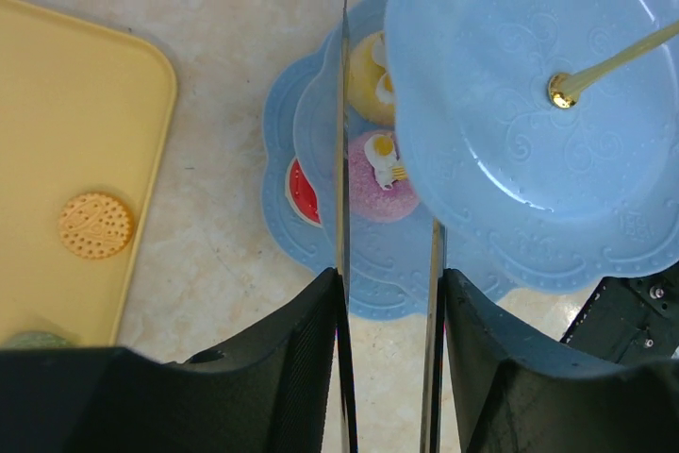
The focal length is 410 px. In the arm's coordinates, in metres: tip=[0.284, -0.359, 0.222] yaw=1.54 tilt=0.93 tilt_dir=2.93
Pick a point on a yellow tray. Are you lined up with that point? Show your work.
Yellow tray: pixel (80, 80)
Where the gripper would land if lowered straight down: (337, 259)
Offset right in the image ≈ -0.190 m
Offset up in the image ≈ 0.133 m
Image right, in the arm's axes = (cos(yaw), sin(yaw)) = (cos(1.54), sin(1.54)) = (0.031, 1.000)
Image up, in the arm's axes = (-sin(yaw), cos(yaw)) = (-1.000, 0.031)
Move = offset right · image right + offset up · image up = -0.190 · (0.031, 1.000) + 0.133 · (-1.000, 0.031) = (-0.139, -0.186) m
New position = tip + move = (0.284, -0.359) + (-0.139, -0.186) = (0.145, -0.545) m
Length of the move = √((-0.139)² + (-0.186)²) = 0.232 m
Lined up (within 0.02 m)? 0.232 ≥ 0.02, so no
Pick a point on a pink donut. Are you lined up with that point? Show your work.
Pink donut: pixel (372, 197)
Where the gripper would land if lowered straight down: (337, 259)
Offset right in the image ≈ 0.010 m
Offset up in the image ≈ 0.040 m
Image right, in the arm's axes = (cos(yaw), sin(yaw)) = (cos(1.54), sin(1.54)) = (0.031, 1.000)
Image up, in the arm's axes = (-sin(yaw), cos(yaw)) = (-1.000, 0.031)
Move = offset right · image right + offset up · image up = 0.010 · (0.031, 1.000) + 0.040 · (-1.000, 0.031) = (-0.040, 0.011) m
New position = tip + move = (0.284, -0.359) + (-0.040, 0.011) = (0.244, -0.348) m
Length of the move = √((-0.040)² + 0.011²) = 0.041 m
Lined up (within 0.02 m)? 0.041 ≥ 0.02, so no
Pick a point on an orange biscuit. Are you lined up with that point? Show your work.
Orange biscuit: pixel (97, 222)
Where the gripper would land if lowered straight down: (337, 259)
Offset right in the image ≈ -0.174 m
Offset up in the image ≈ 0.029 m
Image right, in the arm's axes = (cos(yaw), sin(yaw)) = (cos(1.54), sin(1.54)) = (0.031, 1.000)
Image up, in the arm's axes = (-sin(yaw), cos(yaw)) = (-1.000, 0.031)
Move = offset right · image right + offset up · image up = -0.174 · (0.031, 1.000) + 0.029 · (-1.000, 0.031) = (-0.034, -0.173) m
New position = tip + move = (0.284, -0.359) + (-0.034, -0.173) = (0.250, -0.532) m
Length of the move = √((-0.034)² + (-0.173)²) = 0.176 m
Lined up (within 0.02 m)? 0.176 ≥ 0.02, so no
